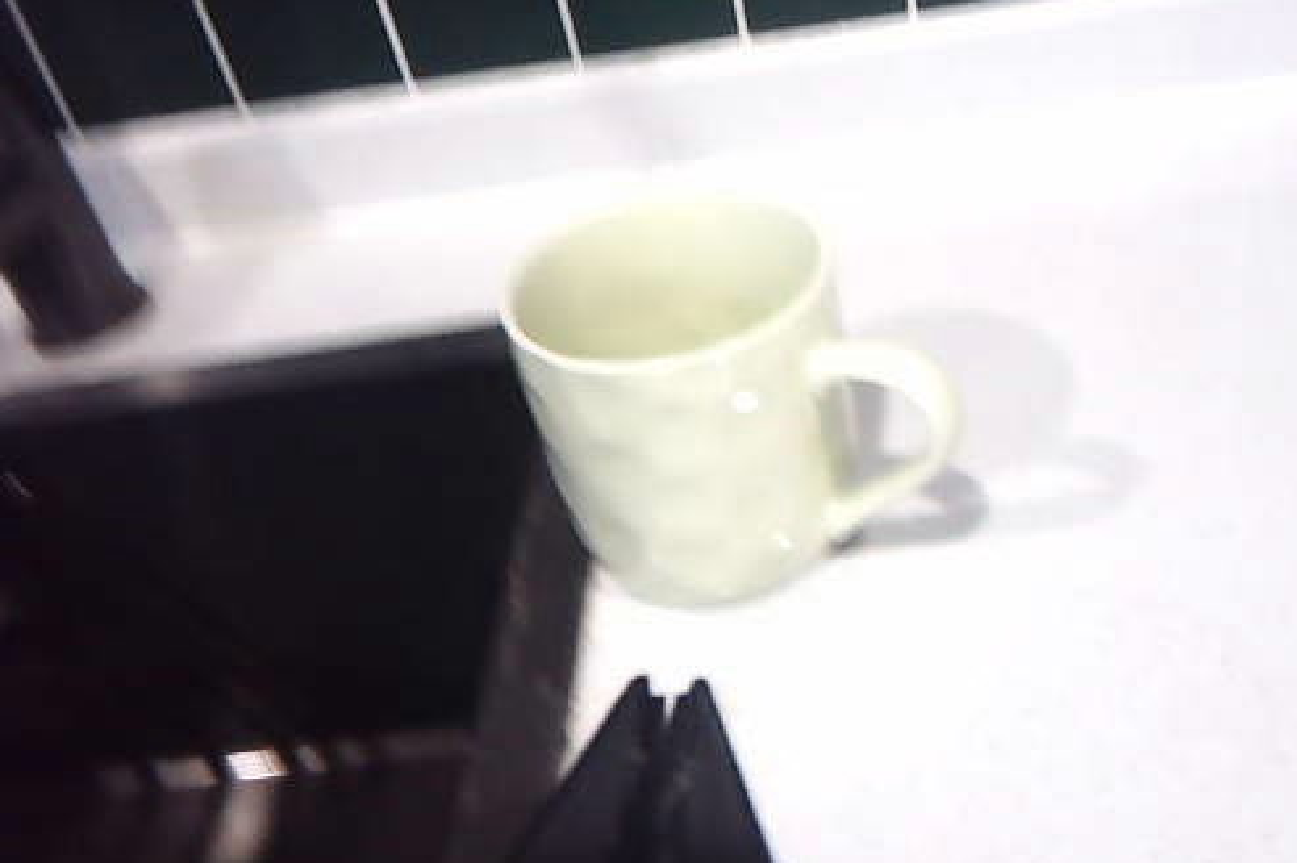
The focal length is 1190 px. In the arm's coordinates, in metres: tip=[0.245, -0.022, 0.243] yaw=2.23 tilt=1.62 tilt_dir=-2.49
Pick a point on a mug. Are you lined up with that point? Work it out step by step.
Mug: pixel (687, 364)
Spot straight below the gripper: below the picture
Error right in the picture ≈ -0.031 m
Error up in the picture ≈ 0.169 m
Picture right, in the arm's axes = (cos(yaw), sin(yaw)) = (cos(2.23), sin(2.23)) = (-0.612, 0.790)
Picture up, in the arm's axes = (-sin(yaw), cos(yaw)) = (-0.790, -0.612)
Move = error right * picture right + error up * picture up = -0.031 * (-0.612, 0.790) + 0.169 * (-0.790, -0.612) = (-0.115, -0.128) m
New position = tip + move = (0.245, -0.022) + (-0.115, -0.128) = (0.130, -0.150) m
Distance to move = sqrt((-0.115)^2 + (-0.128)^2) = 0.172 m
Lined up (within 0.02 m)? 0.172 >= 0.02, so no
